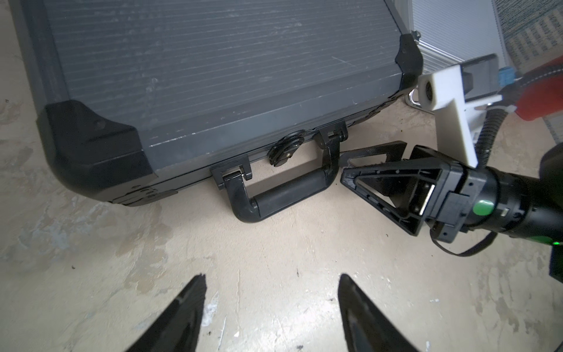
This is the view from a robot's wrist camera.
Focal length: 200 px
Query: How far back from the lens is point (68, 105)?
Result: around 0.117 metres
Query: For this image, determine the depth of point (450, 199).
Result: around 0.168 metres
Query: Check whether the distance from the camera to point (493, 123) is below 0.08 metres.
Result: no
Query: Is the gap between the camera and point (473, 145) smaller than 0.4 metres?
Result: yes
Query: What distance separates point (284, 44) from the camera?
Result: around 0.165 metres
Query: what is distance of point (385, 190) to the camera
Result: around 0.210 metres
Query: Estimate the real-world distance between point (388, 152) and point (450, 199).
Result: around 0.089 metres
Query: depth of point (388, 152)
Result: around 0.244 metres
